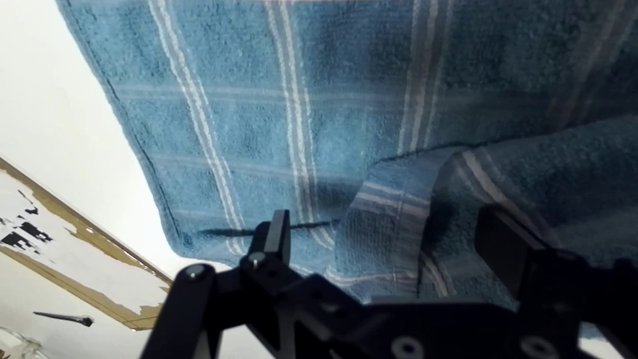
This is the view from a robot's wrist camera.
What's the camera depth reading for the straight-edged blue terry cloth @ (x=239, y=130)?
In camera coordinates, the straight-edged blue terry cloth @ (x=239, y=130) has a depth of 7.3 in.

What is the distance between the camera and the surface at (x=533, y=52)?
The photo places the surface at (x=533, y=52) at a depth of 4.9 in.

Which one's further back, the surface at (x=115, y=74) or the flat tan board @ (x=75, y=260)?
Comparing the surface at (x=115, y=74) with the flat tan board @ (x=75, y=260), the object at greater depth is the flat tan board @ (x=75, y=260).

Distance of the flat tan board @ (x=75, y=260) relative to the straight-edged blue terry cloth @ (x=239, y=130)?
The 3D distance between the straight-edged blue terry cloth @ (x=239, y=130) and the flat tan board @ (x=75, y=260) comes to 12.3 in.

The surface at (x=123, y=15) is how far from the surface at (x=353, y=128)?
The surface at (x=353, y=128) and the surface at (x=123, y=15) sit about 4.7 in from each other.

